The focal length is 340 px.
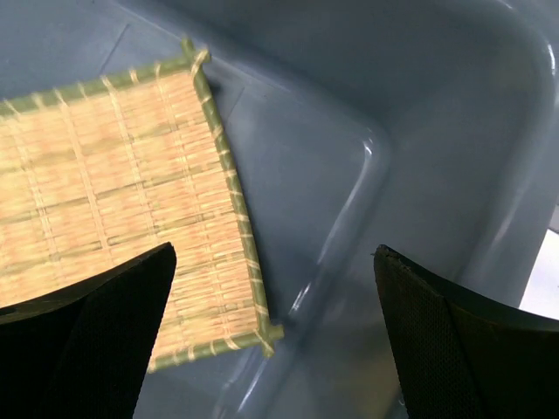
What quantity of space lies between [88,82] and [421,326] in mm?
268

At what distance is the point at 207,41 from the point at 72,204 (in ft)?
0.502

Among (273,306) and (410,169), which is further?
(273,306)

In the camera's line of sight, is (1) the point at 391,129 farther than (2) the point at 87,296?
Yes

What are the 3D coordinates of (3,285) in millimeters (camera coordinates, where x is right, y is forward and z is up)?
(-203, 243, -56)

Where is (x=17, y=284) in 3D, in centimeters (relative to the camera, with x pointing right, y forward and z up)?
(-19.4, 24.3, -5.5)

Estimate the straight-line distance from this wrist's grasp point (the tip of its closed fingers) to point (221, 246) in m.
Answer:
0.109

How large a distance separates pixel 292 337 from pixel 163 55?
9.04 inches

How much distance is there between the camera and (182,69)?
9.41 inches

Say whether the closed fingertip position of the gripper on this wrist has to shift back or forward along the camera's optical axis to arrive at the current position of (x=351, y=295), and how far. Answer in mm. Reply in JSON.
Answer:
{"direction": "forward", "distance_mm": 68}

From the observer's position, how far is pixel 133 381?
0.361 ft

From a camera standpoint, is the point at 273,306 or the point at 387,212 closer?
the point at 387,212

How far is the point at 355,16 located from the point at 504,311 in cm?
14.5

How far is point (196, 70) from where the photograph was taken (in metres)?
0.238

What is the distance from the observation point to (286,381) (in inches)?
9.53

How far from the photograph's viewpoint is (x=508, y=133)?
0.143 meters

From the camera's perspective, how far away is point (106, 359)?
0.095 metres

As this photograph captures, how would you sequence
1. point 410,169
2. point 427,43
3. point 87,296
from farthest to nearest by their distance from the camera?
point 410,169, point 427,43, point 87,296

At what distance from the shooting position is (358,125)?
0.844ft

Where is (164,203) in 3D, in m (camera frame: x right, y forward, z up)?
(-0.089, 0.248, 0.002)

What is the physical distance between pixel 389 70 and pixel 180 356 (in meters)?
0.235

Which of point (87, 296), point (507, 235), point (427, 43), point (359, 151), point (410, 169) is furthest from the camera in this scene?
point (359, 151)

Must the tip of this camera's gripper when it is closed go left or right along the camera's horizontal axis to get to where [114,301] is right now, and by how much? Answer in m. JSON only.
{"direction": "left", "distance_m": 0.044}

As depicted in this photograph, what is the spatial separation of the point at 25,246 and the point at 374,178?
25.9 cm

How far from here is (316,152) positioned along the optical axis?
26.1 cm

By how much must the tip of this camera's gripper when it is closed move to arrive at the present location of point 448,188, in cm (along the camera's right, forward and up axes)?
(8.7, 2.2, 2.9)

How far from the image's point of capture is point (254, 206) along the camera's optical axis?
0.257 m
